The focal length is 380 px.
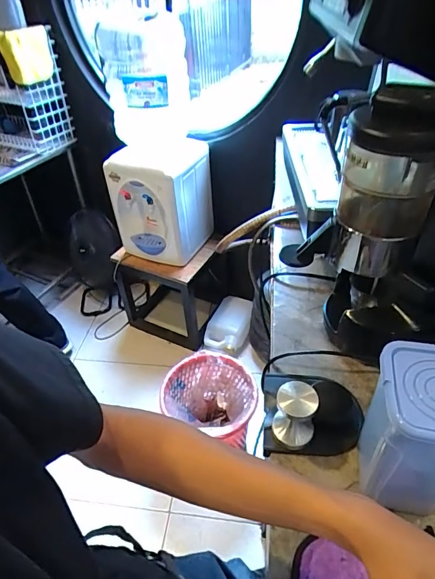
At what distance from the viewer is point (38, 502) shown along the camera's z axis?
0.924 ft

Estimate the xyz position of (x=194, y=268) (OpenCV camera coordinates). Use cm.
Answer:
(-9.4, -8.9, 157.7)

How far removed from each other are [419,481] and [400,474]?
2.5cm

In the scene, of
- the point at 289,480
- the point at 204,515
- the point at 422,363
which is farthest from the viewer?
the point at 204,515

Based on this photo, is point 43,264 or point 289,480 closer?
point 289,480

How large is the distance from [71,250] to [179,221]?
0.815 meters

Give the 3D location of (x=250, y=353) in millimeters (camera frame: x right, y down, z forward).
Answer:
(159, 308, 1829)

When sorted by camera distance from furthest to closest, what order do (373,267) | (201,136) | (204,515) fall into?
(201,136), (204,515), (373,267)

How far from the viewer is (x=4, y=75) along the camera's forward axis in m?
1.562

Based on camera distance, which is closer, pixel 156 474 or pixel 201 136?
pixel 156 474

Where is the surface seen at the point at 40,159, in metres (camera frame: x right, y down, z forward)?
(-0.732, -0.539, 1.580)

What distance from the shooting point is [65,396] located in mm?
324

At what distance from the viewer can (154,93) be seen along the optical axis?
114.1 centimetres

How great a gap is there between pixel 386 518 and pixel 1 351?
1.001 ft

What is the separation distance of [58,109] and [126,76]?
1.906ft

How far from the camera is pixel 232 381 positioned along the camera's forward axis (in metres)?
1.434

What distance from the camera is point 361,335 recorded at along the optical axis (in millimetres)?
614

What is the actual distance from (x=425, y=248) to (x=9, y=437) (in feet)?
1.868

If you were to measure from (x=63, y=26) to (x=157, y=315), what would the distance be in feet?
4.249

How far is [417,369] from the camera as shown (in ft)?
1.278

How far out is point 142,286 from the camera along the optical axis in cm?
213.7

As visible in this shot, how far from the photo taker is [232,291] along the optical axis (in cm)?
193.0
